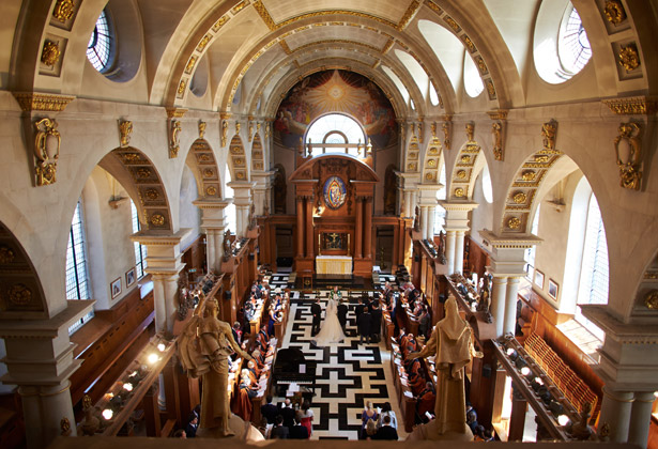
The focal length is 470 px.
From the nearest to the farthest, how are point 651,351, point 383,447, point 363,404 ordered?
point 383,447, point 651,351, point 363,404

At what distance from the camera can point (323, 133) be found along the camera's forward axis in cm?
2758

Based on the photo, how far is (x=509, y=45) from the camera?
31.9 ft

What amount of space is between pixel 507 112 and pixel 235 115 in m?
11.2

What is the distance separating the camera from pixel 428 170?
2008 centimetres

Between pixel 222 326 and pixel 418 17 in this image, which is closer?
pixel 222 326

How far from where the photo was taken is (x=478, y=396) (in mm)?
12164

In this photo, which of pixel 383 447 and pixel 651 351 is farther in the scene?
pixel 651 351

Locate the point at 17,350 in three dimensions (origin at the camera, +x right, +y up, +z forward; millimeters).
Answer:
(-4426, -1787, 6727)

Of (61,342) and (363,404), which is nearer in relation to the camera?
(61,342)

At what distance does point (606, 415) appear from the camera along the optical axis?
6.97m

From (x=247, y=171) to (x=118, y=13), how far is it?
11120 millimetres

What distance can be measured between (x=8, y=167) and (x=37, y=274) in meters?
1.53

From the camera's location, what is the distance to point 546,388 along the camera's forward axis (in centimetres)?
954

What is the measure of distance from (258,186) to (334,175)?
4072 millimetres

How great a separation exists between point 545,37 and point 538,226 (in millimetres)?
7965

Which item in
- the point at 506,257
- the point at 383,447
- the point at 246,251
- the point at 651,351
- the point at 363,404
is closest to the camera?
the point at 383,447

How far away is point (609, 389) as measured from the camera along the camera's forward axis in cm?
683

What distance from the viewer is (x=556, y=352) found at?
1406cm

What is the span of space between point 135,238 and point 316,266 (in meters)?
13.6

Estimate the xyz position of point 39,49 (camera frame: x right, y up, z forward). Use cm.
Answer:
(-367, 222, 599)

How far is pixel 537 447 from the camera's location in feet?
15.1

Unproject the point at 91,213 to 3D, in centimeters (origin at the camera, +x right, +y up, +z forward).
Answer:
(-721, 34, 1437)
